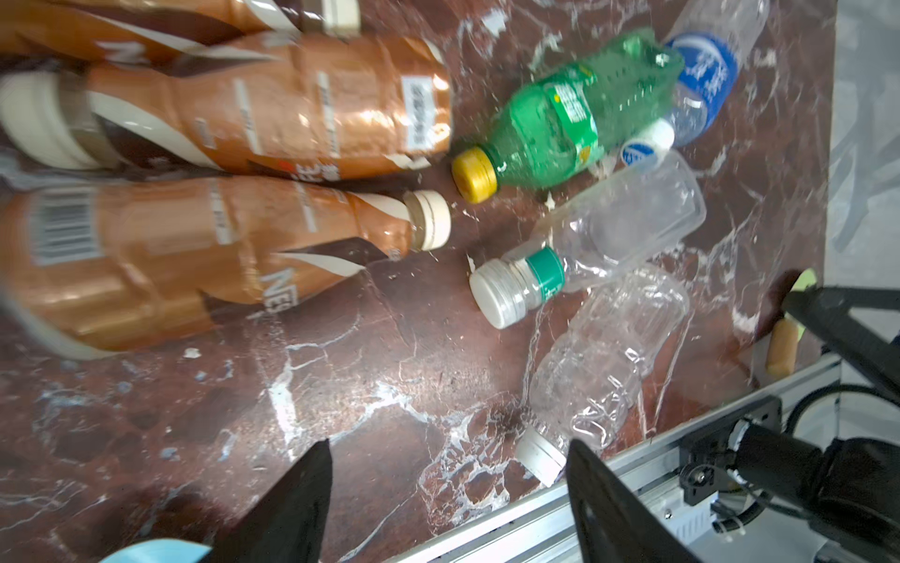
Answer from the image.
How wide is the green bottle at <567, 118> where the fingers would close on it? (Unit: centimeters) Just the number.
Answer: 5.6
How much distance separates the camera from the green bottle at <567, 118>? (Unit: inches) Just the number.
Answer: 7.3
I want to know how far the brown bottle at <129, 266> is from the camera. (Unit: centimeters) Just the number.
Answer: 10.1
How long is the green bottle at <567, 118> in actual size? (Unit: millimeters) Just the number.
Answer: 165
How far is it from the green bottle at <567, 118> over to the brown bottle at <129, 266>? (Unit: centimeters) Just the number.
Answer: 21.0
